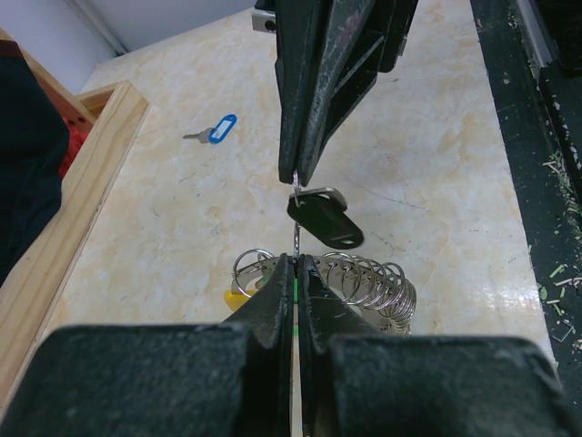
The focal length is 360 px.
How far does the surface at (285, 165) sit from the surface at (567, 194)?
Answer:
242 millimeters
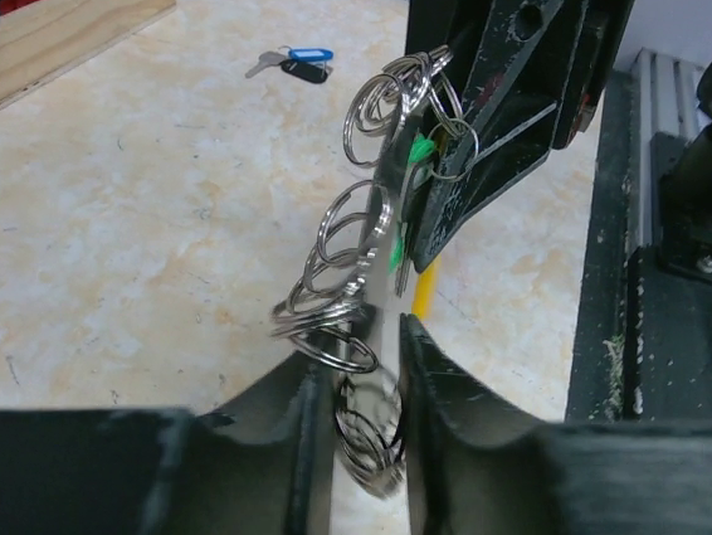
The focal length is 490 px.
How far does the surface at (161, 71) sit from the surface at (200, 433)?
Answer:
480 millimeters
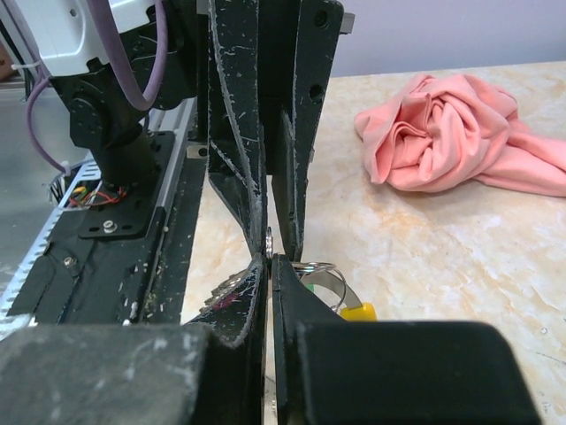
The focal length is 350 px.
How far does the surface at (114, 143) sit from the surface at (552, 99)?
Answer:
611 millimeters
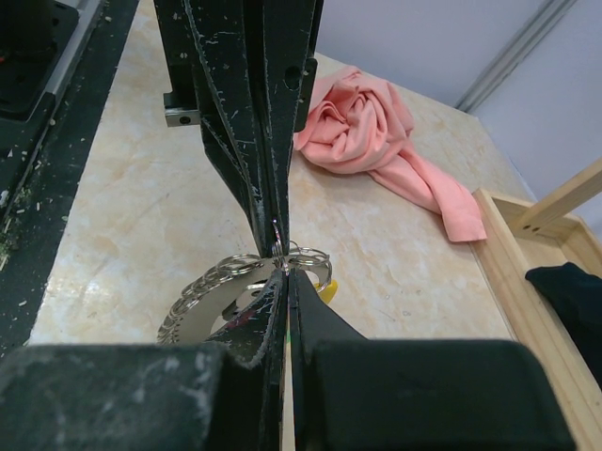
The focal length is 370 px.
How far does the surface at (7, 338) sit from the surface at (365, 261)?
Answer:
303 millimeters
